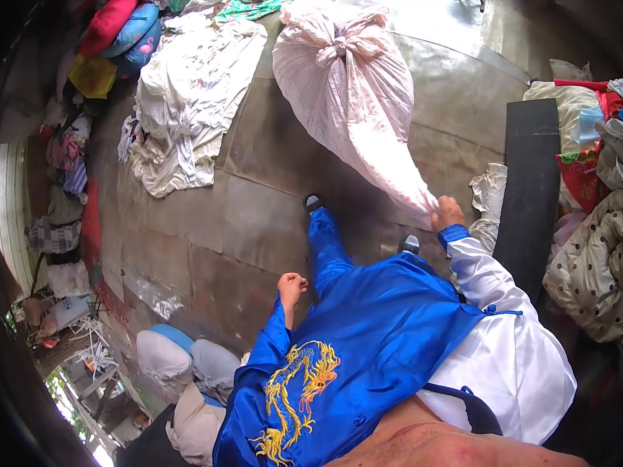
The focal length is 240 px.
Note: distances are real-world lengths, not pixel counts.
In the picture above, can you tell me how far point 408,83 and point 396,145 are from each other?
1.350 feet

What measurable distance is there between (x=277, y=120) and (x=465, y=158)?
1.148 m

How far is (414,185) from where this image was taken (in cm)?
70.0

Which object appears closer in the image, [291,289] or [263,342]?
[263,342]

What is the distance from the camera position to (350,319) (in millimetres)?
320

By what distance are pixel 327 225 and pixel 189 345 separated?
1801 millimetres

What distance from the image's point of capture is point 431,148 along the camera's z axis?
1147 millimetres

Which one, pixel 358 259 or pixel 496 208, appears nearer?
pixel 496 208

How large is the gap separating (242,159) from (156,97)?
2.753 feet

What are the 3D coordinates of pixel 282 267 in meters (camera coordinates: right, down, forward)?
(-0.193, 0.228, 1.596)

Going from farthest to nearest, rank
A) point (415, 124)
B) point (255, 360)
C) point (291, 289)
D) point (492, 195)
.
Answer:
point (415, 124)
point (492, 195)
point (291, 289)
point (255, 360)

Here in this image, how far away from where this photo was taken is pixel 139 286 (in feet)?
6.763

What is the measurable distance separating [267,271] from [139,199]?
1379 millimetres

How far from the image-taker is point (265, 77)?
1.273 meters

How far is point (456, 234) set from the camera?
1.617ft

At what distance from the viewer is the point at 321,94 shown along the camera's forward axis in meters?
1.002

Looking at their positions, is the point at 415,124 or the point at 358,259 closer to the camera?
the point at 415,124

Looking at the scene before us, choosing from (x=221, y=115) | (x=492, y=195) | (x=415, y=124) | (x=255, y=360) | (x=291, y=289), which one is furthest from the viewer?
(x=221, y=115)

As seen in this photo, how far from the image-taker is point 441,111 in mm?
1114

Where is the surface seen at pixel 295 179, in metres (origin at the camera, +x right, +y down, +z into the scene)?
(-0.099, -0.323, 1.417)

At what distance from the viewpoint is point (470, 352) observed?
18.2 cm

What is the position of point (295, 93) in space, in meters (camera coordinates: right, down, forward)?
(-0.091, -0.707, 1.067)

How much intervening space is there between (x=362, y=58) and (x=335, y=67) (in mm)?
132
